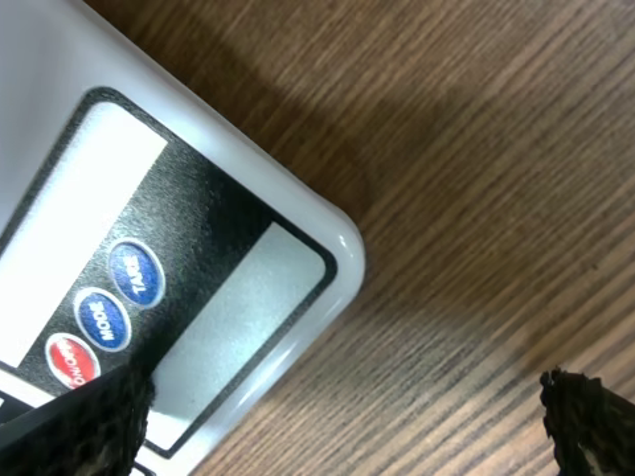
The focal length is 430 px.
(1) Estimate the left/right move needed to align the gripper with the scale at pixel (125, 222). I need it in mm. No need to be exact. Positive means right.
Solution: -44
(2) What is the forward (approach-axis) distance from the jaw tips to the scale? I need it in mm. No need to be exact.
Solution: 5
